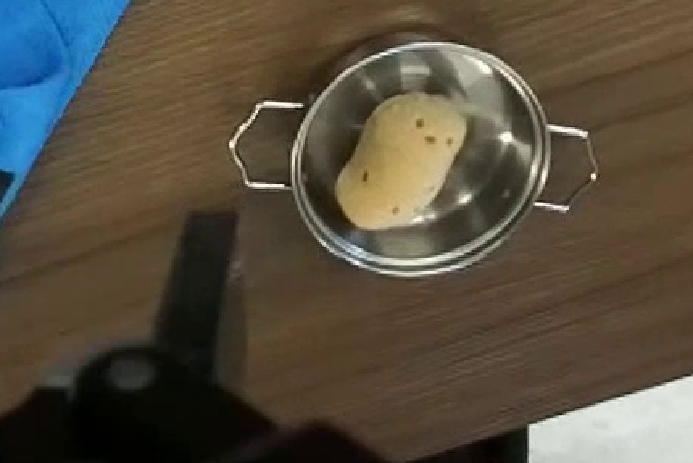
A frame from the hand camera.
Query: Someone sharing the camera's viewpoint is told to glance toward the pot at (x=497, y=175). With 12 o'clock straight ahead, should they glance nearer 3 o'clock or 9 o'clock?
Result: 3 o'clock
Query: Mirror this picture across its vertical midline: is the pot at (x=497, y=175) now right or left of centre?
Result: Left
